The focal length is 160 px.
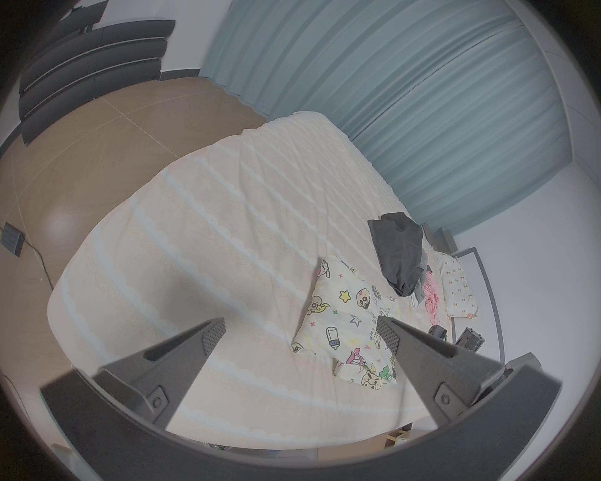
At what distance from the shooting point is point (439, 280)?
3.571ft

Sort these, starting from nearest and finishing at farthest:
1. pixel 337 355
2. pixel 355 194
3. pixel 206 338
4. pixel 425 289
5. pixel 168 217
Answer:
pixel 206 338 < pixel 168 217 < pixel 337 355 < pixel 355 194 < pixel 425 289

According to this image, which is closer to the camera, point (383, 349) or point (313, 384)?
point (313, 384)

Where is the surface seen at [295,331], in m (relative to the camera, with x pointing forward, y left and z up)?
(0.240, 0.008, -0.146)

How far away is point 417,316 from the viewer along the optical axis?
56.6 cm

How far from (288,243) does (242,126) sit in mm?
1274

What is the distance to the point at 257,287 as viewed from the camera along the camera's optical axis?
237mm

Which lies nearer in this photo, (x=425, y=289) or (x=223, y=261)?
(x=223, y=261)

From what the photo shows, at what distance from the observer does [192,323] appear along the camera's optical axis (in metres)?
0.163

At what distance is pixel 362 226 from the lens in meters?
0.545

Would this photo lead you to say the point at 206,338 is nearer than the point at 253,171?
Yes

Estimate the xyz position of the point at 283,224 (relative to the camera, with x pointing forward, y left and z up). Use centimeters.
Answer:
(32.6, 3.3, 3.3)

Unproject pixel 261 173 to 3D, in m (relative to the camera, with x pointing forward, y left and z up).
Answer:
(0.349, 0.088, 0.153)

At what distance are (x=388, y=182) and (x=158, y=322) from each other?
1795mm

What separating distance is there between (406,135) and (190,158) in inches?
61.36

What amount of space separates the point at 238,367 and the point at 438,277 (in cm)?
155.2

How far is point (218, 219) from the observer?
0.245m

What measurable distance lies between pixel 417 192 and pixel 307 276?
1705 millimetres

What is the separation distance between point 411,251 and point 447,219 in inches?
66.58

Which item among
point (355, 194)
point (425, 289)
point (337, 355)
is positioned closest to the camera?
point (337, 355)

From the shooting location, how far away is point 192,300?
175 millimetres

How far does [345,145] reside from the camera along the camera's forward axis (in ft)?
2.975

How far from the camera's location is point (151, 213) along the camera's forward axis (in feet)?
0.591
